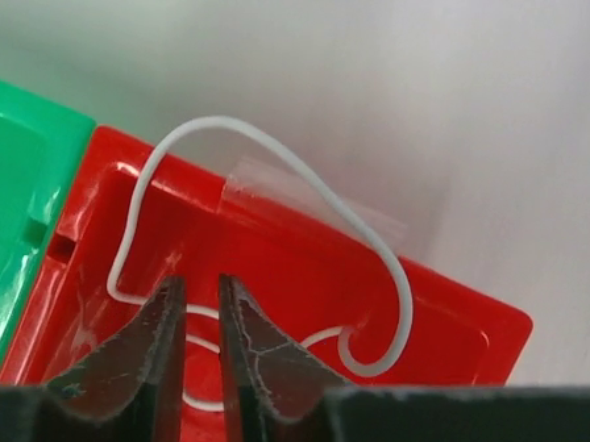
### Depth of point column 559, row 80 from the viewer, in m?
0.216 m

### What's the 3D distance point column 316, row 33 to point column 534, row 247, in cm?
11.1 cm

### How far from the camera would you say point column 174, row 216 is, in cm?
21.8 cm

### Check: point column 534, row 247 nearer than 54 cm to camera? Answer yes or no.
Yes

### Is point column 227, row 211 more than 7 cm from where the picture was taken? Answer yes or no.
Yes

